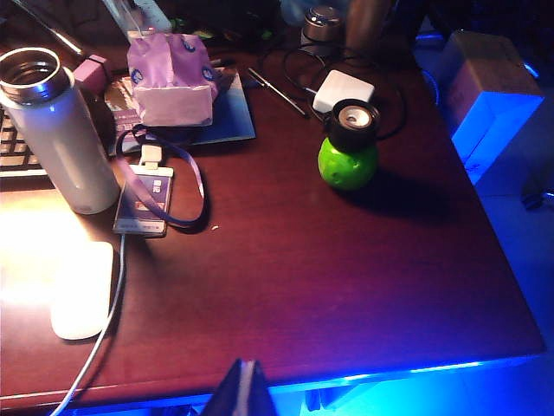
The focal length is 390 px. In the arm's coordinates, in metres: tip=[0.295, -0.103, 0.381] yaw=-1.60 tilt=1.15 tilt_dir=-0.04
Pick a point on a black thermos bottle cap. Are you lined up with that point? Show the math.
Black thermos bottle cap: at (353, 126)
Spot straight below the gripper: below the picture
Error right in the picture ≈ 0.094 m
Error up in the picture ≈ 0.340 m
Picture right, in the arm's axes = (cos(yaw), sin(yaw)) = (cos(-1.60), sin(-1.60)) = (-0.029, -1.000)
Picture up, in the arm's axes = (-sin(yaw), cos(yaw)) = (1.000, -0.029)
Move = error right × picture right + error up × picture up = 0.094 × (-0.029, -1.000) + 0.340 × (1.000, -0.029) = (0.337, -0.104) m
Target = tip + move = (0.295, -0.103) + (0.337, -0.104) = (0.632, -0.207) m
Distance to move = √(0.337² + (-0.104)²) = 0.353 m
Lined up (within 0.02 m)? 0.353 ≥ 0.02, so no
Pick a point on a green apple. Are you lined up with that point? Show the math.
Green apple: at (348, 163)
Spot straight below the gripper: below the picture
Error right in the picture ≈ 0.096 m
Error up in the picture ≈ 0.323 m
Picture right, in the arm's axes = (cos(yaw), sin(yaw)) = (cos(-1.60), sin(-1.60)) = (-0.029, -1.000)
Picture up, in the arm's axes = (-sin(yaw), cos(yaw)) = (1.000, -0.029)
Move = error right × picture right + error up × picture up = 0.096 × (-0.029, -1.000) + 0.323 × (1.000, -0.029) = (0.320, -0.105) m
Target = tip + move = (0.295, -0.103) + (0.320, -0.105) = (0.615, -0.208) m
Distance to move = √(0.320² + (-0.105)²) = 0.337 m
Lined up (within 0.02 m)? 0.337 ≥ 0.02, so no
